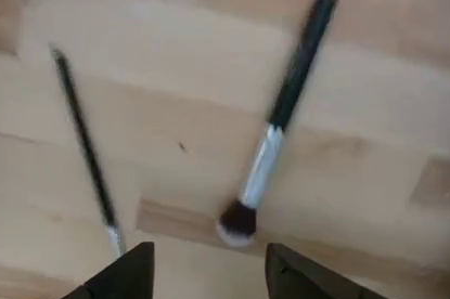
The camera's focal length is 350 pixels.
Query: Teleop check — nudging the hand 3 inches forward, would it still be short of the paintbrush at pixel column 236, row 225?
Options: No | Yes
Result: Yes
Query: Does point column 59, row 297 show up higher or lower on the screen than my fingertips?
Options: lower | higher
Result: lower
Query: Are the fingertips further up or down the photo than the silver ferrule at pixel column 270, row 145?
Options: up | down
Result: down
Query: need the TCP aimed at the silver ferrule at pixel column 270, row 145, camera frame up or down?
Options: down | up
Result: up
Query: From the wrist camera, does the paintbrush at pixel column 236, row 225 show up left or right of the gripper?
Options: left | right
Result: right
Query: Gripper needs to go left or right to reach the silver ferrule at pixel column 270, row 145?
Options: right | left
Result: right
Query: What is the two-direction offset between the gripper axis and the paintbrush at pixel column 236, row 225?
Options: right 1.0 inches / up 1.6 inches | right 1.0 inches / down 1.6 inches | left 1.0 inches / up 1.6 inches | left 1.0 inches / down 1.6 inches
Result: right 1.0 inches / down 1.6 inches
